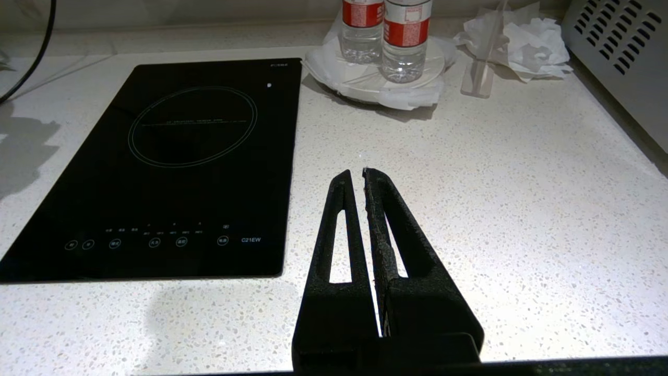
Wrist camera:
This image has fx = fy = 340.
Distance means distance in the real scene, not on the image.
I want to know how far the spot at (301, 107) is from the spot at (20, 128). Close to 436 mm.
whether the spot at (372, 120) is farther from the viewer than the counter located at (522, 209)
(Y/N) Y.
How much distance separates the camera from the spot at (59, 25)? It's about 630 mm away.
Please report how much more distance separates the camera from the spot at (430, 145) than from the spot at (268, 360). 167 mm.
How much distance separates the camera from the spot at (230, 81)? The spot at (230, 81) sits about 572 mm away.
